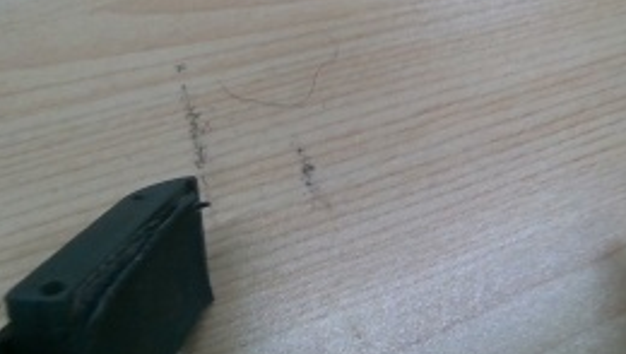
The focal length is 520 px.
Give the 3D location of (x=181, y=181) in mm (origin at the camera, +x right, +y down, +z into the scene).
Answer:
(-20, 1, 85)

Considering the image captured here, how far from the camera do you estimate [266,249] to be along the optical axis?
0.338 feet

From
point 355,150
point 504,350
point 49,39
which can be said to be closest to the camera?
point 504,350

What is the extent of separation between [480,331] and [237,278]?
46 millimetres

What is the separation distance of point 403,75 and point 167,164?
0.056m

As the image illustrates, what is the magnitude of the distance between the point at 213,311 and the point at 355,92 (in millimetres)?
56

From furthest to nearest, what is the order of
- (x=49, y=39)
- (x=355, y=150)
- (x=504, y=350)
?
1. (x=49, y=39)
2. (x=355, y=150)
3. (x=504, y=350)

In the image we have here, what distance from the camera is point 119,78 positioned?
127 millimetres

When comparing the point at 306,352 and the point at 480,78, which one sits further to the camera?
the point at 480,78

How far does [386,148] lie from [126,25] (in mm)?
73

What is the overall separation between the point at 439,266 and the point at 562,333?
0.025m

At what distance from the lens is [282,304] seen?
98mm

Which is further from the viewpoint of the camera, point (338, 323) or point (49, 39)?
point (49, 39)

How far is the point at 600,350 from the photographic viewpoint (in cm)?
8.7

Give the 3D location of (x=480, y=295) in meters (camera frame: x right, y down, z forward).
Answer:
(0.031, 0.022, 0.094)

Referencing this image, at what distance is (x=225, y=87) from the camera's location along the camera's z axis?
12.2 centimetres

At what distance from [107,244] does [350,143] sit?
2.24 inches

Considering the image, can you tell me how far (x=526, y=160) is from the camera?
10.6cm

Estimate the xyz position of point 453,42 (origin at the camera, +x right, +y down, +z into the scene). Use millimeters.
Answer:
(34, -33, 122)

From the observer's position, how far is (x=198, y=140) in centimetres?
11.6

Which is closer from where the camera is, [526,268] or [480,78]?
[526,268]

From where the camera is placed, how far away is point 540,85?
114 mm

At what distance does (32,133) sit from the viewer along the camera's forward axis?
12.2 cm
